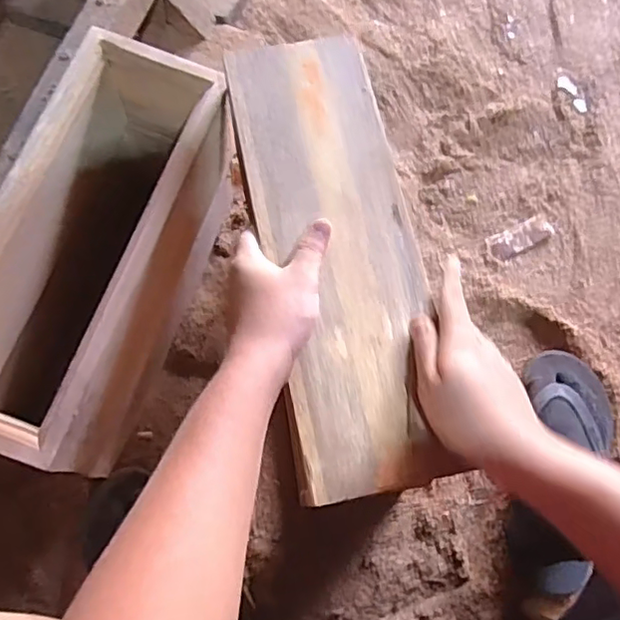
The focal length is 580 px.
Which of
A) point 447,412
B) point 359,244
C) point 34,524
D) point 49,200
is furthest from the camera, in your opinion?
point 34,524

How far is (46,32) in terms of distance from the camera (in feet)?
2.79

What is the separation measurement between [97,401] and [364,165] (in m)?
0.31

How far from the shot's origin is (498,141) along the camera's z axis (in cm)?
84.6

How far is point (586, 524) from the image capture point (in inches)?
13.41

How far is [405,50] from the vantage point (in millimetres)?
868

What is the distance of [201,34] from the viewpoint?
0.81 metres

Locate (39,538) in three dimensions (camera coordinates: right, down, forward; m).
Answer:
(-0.294, 0.248, 0.634)

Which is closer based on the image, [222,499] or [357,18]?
[222,499]

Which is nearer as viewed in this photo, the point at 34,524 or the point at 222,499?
the point at 222,499

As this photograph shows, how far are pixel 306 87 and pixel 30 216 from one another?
0.922ft

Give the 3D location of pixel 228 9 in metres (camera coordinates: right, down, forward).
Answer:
(-0.115, -0.426, 0.828)

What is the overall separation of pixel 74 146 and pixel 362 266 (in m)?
0.31

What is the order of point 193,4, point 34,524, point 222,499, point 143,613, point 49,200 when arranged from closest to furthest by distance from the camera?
point 143,613 < point 222,499 < point 49,200 < point 34,524 < point 193,4

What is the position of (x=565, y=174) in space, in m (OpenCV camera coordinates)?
(0.368, -0.195, 0.842)

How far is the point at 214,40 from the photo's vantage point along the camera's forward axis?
2.669 feet

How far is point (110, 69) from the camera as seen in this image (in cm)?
58.3

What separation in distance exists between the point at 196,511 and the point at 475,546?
0.48 m

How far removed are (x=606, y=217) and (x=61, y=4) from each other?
81.7 cm

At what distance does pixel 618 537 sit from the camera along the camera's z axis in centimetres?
33.0

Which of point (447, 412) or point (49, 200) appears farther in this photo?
point (49, 200)

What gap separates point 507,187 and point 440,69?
8.08 inches

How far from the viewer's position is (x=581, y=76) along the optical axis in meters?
0.88
